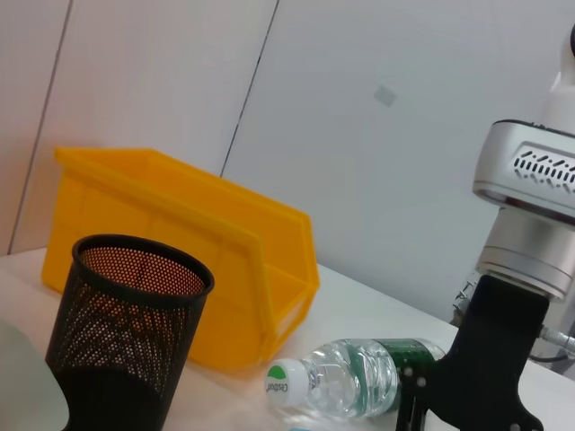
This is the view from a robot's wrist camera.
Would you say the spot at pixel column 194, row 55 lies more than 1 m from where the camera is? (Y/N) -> N
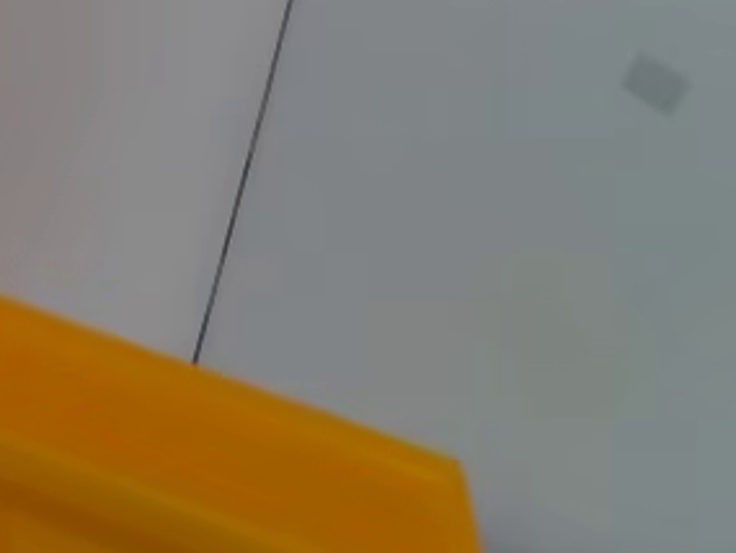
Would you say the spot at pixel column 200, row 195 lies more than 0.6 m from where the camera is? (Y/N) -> Y
